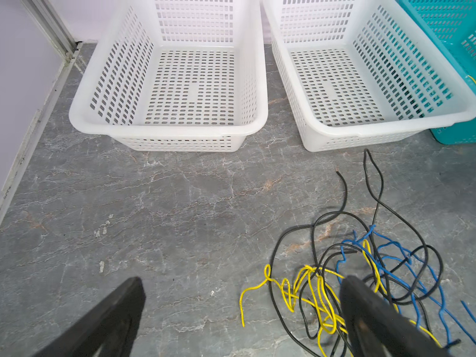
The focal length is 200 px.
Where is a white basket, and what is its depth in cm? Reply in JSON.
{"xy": [172, 92], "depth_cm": 42.0}
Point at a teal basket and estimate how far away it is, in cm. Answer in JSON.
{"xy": [473, 29], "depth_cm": 47.7}
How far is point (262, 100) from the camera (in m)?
0.280
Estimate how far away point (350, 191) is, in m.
0.342
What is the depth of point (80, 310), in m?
0.263
